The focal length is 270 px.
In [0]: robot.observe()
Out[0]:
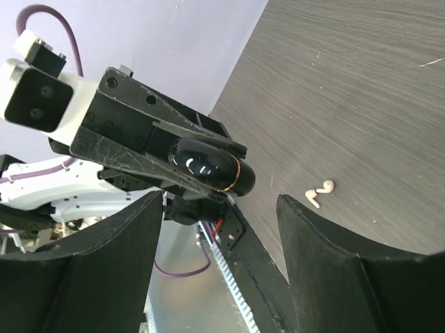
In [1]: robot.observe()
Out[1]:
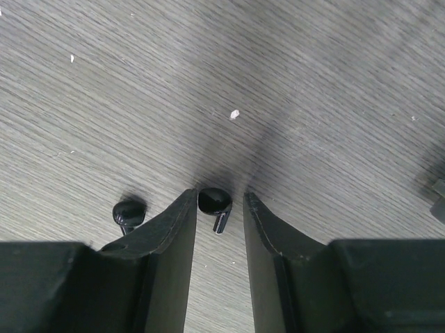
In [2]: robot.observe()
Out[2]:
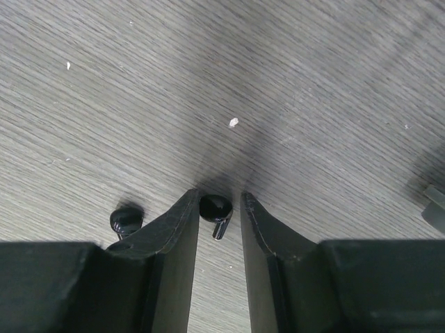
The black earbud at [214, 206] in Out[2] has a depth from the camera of 14.5 cm.
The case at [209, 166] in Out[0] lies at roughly 14.6 cm from the camera.
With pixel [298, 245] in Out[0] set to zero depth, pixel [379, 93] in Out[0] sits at 27.8 cm.
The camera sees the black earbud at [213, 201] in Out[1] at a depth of 14.4 cm.
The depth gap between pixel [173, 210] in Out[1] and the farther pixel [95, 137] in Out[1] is 3.1 cm.
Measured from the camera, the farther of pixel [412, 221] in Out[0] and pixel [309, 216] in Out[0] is pixel [412, 221] in Out[0].
